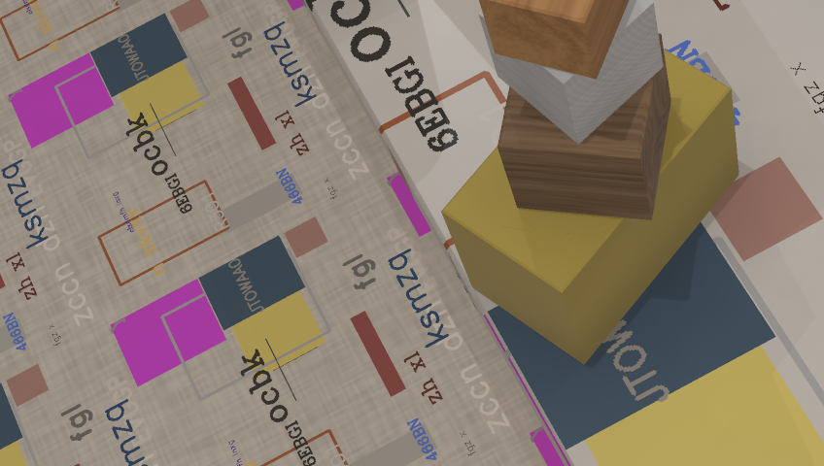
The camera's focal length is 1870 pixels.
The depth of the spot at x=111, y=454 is 147 cm.
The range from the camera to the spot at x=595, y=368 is 75 cm.
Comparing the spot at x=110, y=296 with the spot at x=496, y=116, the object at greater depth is the spot at x=110, y=296.
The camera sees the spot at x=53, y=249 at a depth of 156 cm.
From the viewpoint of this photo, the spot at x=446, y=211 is 71 cm away.
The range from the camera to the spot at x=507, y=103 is 67 cm.
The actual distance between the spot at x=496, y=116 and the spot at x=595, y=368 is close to 13 cm.
